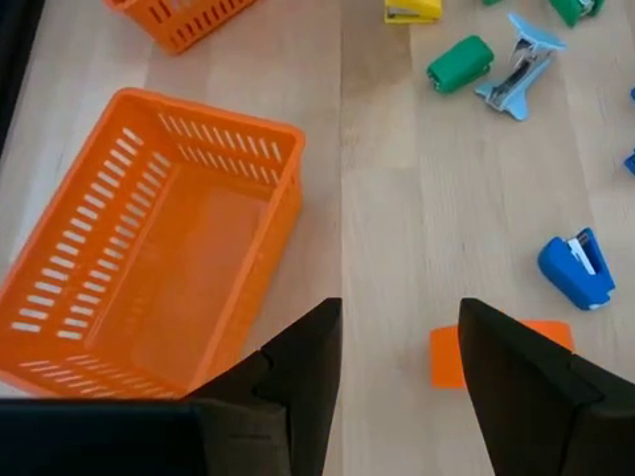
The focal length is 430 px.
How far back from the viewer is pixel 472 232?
23.3cm

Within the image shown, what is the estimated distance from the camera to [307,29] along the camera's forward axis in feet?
1.004

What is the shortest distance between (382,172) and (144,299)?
0.521 feet

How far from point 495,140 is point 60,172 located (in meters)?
0.286

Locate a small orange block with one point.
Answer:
(451,357)

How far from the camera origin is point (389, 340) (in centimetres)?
22.4

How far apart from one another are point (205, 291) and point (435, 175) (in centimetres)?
15.0

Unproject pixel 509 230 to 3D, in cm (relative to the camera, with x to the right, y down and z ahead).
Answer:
(10.7, -0.4, 22.9)

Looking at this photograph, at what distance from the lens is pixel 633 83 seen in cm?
24.2

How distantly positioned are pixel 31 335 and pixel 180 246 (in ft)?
0.278

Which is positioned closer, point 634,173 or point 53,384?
point 53,384

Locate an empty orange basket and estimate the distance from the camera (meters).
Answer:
[146, 283], 0.262 meters

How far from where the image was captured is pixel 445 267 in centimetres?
23.0

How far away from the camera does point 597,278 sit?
7.72 inches

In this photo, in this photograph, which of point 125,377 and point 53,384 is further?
point 125,377

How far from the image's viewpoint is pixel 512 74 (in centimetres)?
24.8

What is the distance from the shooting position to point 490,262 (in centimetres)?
22.6

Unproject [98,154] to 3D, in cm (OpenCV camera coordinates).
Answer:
(-11.5, -4.4, 23.7)

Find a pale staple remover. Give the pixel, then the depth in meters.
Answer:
[521,79], 0.246 meters
